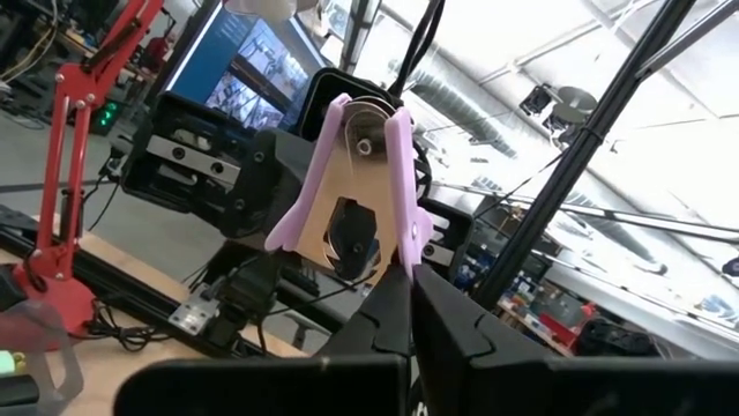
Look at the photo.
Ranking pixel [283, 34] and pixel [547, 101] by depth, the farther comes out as pixel [547, 101].
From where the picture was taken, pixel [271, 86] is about 46.5 inches away.
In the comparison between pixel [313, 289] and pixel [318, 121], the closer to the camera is pixel [318, 121].
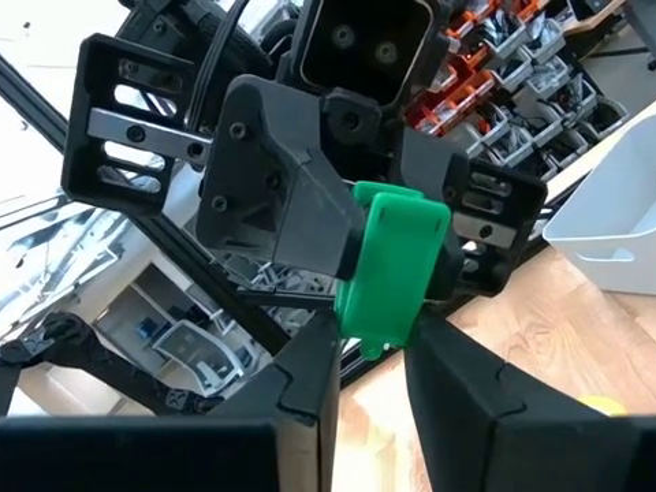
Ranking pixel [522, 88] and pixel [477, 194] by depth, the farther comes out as pixel [522, 88].
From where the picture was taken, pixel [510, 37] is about 76.0 inches away.
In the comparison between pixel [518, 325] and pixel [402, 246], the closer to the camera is pixel [402, 246].
